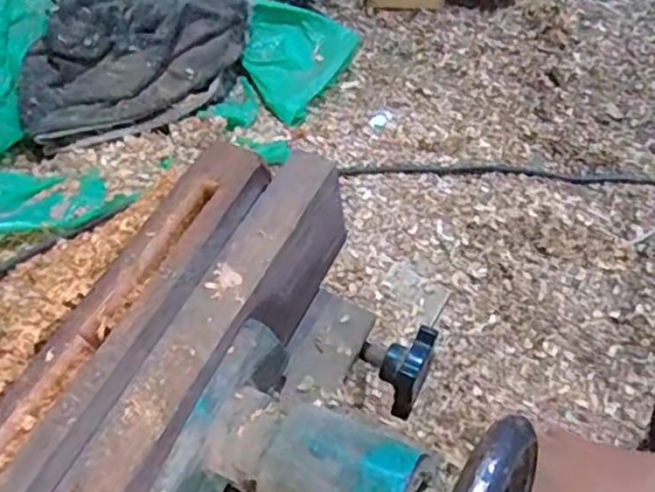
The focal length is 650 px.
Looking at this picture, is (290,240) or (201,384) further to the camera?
(290,240)

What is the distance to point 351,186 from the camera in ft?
2.123

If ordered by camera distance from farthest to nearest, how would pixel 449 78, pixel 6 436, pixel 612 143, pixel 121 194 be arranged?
1. pixel 449 78
2. pixel 612 143
3. pixel 121 194
4. pixel 6 436

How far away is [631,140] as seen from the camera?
72.5 cm

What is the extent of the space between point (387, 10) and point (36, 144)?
1.659 ft

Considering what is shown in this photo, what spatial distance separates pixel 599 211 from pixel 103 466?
1.663 feet

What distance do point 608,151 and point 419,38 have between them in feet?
0.984

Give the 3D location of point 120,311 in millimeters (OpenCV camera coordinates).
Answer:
(-102, 32, 332)

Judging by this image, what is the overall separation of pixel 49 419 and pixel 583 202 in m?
0.525

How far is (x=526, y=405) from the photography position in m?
0.554

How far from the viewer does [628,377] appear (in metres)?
0.564

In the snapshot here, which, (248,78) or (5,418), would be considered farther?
(248,78)

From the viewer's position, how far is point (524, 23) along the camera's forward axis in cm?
86.0

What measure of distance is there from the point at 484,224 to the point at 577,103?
26.8 centimetres

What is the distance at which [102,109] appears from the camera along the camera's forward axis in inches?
25.38

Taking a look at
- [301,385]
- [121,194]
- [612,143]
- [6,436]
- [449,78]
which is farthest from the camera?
[449,78]

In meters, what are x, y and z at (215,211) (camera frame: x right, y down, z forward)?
(-0.059, -0.018, 0.349)

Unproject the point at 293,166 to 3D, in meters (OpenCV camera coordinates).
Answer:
(-0.020, -0.047, 0.381)

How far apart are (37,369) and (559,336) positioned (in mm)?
438

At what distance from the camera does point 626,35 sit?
83.9 centimetres

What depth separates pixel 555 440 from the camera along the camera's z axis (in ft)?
1.502

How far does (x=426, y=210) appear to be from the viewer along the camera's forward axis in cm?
63.4

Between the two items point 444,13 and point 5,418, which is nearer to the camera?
point 5,418
